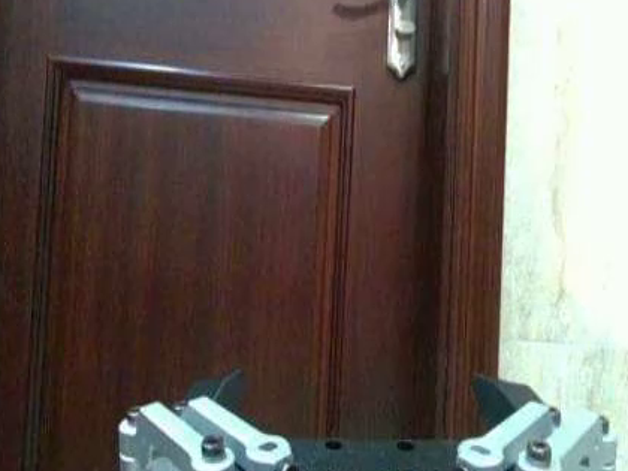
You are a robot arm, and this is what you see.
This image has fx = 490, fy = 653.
What's the depth of the silver door handle @ 399,5 in this frame?
(A) 75.1 cm
(B) 24.6 cm
(C) 43.0 cm
(D) 14.1 cm
=> (A)
Depth estimate for pixel 371,383, please.
(A) 36.3 cm
(B) 75.3 cm
=> (B)
Camera distance of pixel 552,317?
(A) 65.6 cm
(B) 31.4 cm
=> (A)
what depth is pixel 616,62 at
(A) 36.1 cm
(B) 66.9 cm
(C) 124.0 cm
=> (B)
Pixel 624,106 is how far from pixel 552,317?
(A) 11.6 cm
(B) 5.4 cm
(C) 24.8 cm
(D) 53.1 cm
=> (C)
From this vantage point, how far off is pixel 624,106?
(A) 633.9 cm
(B) 66.8 cm
(C) 299.4 cm
(D) 141.4 cm
=> (B)
